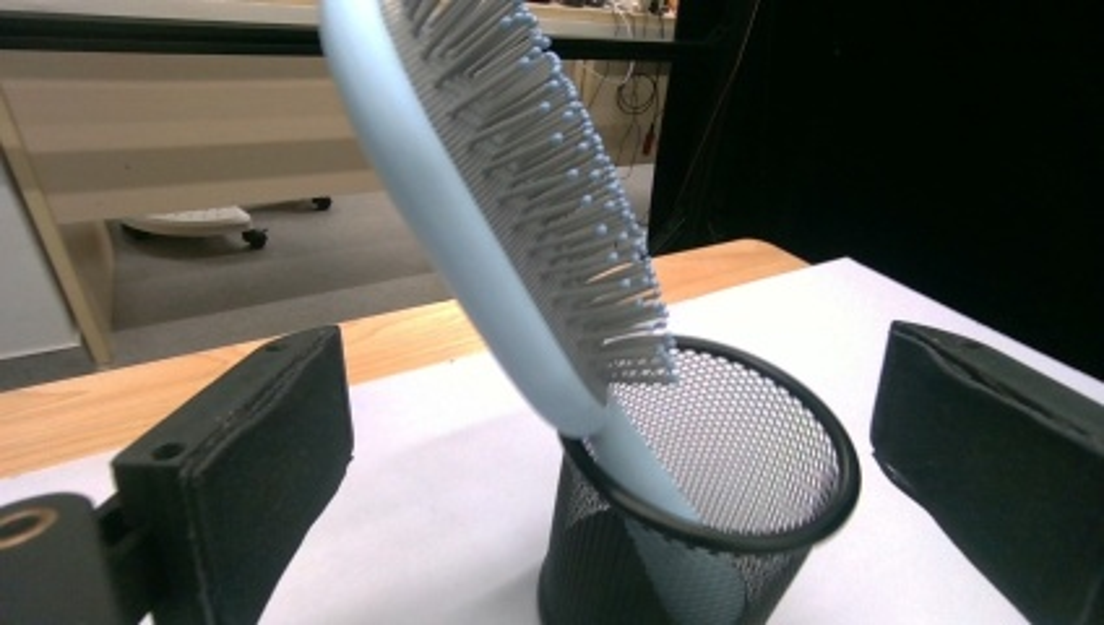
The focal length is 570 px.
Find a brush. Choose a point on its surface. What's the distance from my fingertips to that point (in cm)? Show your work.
Where the fingertips would meet: pixel (600, 349), depth ≈ 11.4 cm
Brush: pixel (480, 141), depth ≈ 10.4 cm
Forward = object depth − fingertip depth = 10.4 − 11.4 = -1.0 cm
Right of the fingertips ≈ -2.3 cm
Down from the fingertips ≈ -3.9 cm
Straight-line distance = √(forward² + right² + down²) = √((-1.0)² + (-2.3)² + (-3.9)²) = 4.6 cm
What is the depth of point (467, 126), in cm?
10.3
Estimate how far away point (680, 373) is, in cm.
20.5
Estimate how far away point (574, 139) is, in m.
0.109
